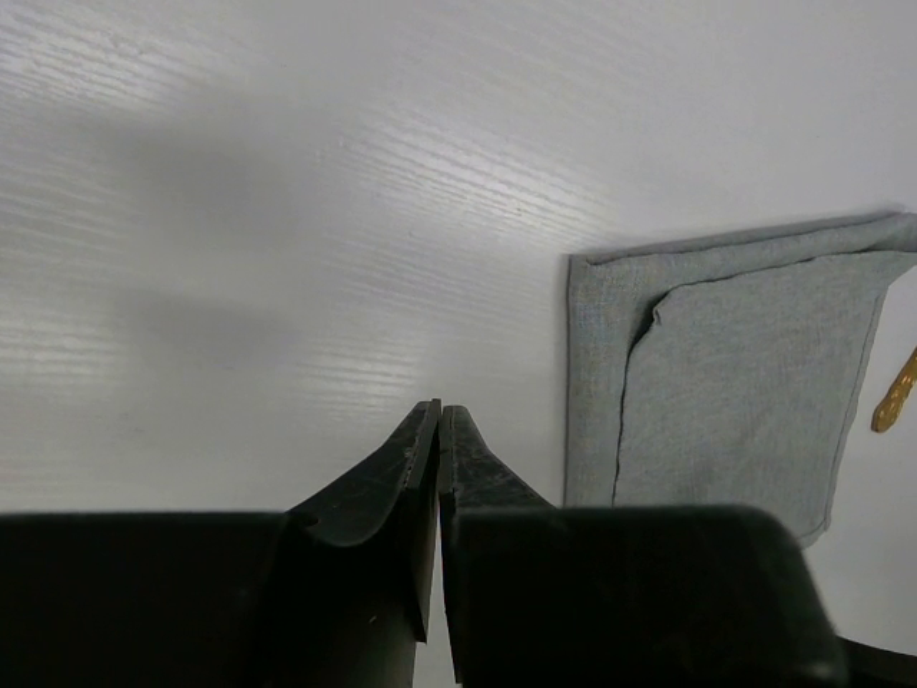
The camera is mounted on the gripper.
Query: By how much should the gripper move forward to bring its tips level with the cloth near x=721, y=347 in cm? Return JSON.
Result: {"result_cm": 11.7}
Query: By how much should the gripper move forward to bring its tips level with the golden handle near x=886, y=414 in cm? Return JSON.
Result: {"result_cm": 14.3}
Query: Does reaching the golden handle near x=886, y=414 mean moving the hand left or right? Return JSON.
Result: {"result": "right"}
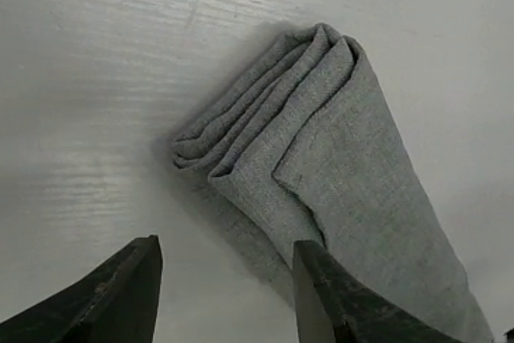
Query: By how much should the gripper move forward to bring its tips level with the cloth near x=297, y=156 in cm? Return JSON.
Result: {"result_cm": 5.6}
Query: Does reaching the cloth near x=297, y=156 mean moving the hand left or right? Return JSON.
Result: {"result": "right"}
